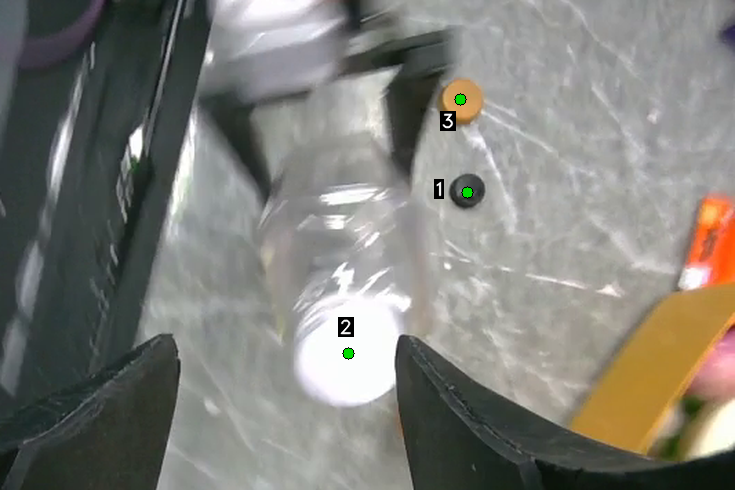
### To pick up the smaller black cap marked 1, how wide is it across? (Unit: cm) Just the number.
3.3

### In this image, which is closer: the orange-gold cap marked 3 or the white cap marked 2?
white cap

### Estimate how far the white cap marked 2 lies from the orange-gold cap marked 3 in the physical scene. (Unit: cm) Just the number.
37.8

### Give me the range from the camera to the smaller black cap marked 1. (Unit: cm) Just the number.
49.3

